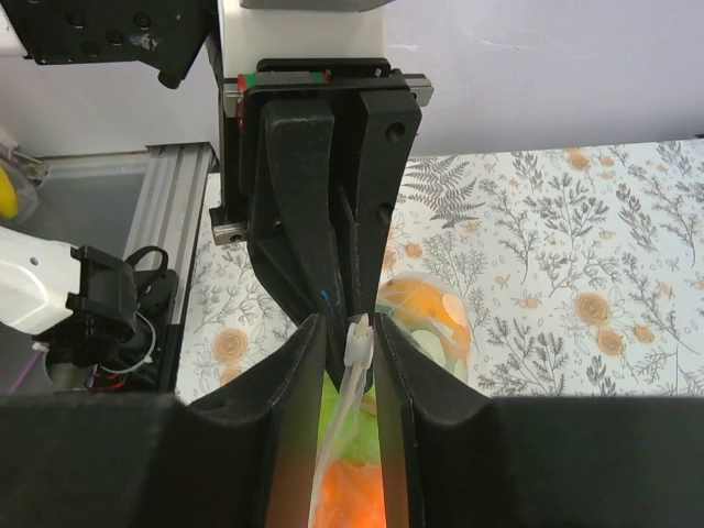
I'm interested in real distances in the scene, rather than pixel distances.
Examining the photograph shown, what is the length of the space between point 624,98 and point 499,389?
0.436 meters

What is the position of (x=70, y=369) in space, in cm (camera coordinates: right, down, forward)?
(-30.7, 10.9, 46.6)

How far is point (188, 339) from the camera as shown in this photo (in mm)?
483

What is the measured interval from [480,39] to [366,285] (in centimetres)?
44.4

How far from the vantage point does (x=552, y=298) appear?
486 mm

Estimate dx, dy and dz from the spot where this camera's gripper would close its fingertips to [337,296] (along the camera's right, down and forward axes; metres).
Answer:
(-0.005, -0.008, 0.022)

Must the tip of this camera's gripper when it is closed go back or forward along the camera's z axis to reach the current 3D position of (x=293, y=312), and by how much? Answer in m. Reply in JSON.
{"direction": "forward", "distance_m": 0.051}

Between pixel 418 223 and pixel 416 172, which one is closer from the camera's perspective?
pixel 418 223

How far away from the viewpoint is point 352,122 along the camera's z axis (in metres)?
0.151

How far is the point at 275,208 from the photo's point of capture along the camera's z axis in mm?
177

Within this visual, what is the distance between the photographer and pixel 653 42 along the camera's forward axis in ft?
1.672

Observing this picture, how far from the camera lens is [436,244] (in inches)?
20.86

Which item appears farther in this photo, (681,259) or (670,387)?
(681,259)

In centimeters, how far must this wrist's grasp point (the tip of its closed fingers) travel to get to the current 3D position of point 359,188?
4.9

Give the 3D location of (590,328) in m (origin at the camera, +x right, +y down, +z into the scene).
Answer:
(0.259, 0.065, 0.466)

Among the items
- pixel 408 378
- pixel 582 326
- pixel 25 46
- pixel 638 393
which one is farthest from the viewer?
pixel 582 326

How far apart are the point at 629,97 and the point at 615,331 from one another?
1.084ft

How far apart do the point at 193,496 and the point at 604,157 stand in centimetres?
67.9

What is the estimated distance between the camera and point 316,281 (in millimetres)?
167

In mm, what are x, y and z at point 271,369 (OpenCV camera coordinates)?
(-18, 22, 94)

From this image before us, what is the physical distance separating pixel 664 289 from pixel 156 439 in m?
0.584

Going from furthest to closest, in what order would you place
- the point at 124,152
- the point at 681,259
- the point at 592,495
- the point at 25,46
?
the point at 124,152 → the point at 681,259 → the point at 25,46 → the point at 592,495

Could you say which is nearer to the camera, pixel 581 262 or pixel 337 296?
pixel 337 296

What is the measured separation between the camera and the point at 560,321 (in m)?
0.472

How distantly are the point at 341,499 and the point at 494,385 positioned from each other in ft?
0.896

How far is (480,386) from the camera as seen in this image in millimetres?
442

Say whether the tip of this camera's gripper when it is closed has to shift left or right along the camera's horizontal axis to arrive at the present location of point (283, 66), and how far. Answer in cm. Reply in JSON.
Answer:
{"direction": "left", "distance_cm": 2.1}
